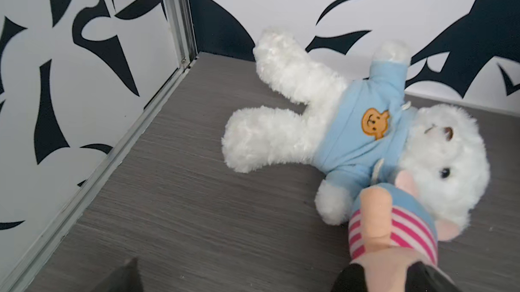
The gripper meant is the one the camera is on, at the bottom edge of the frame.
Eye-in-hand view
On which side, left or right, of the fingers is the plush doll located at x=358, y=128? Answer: right
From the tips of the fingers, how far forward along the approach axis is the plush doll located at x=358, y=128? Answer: 21.3 centimeters
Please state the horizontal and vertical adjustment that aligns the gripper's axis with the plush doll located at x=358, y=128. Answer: right by 9.9 centimeters; down by 5.9 centimeters
